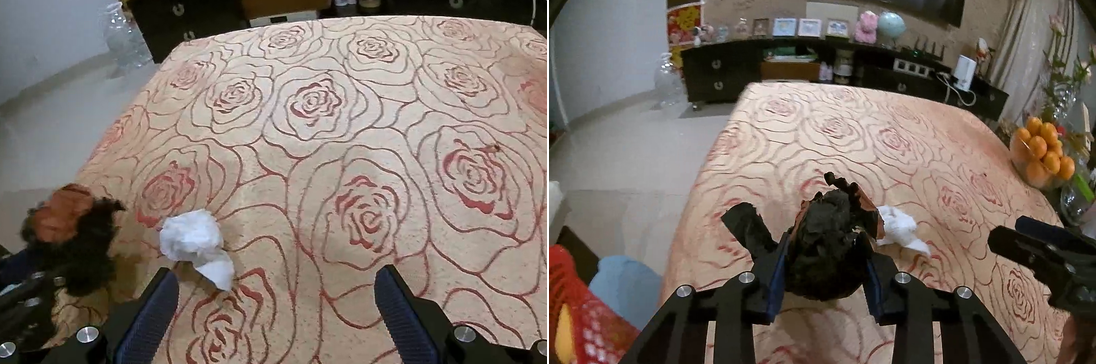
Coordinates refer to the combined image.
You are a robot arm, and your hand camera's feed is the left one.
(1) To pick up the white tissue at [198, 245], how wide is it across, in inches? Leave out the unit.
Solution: 1.3
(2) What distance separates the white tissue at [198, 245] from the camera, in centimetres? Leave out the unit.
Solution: 19.4
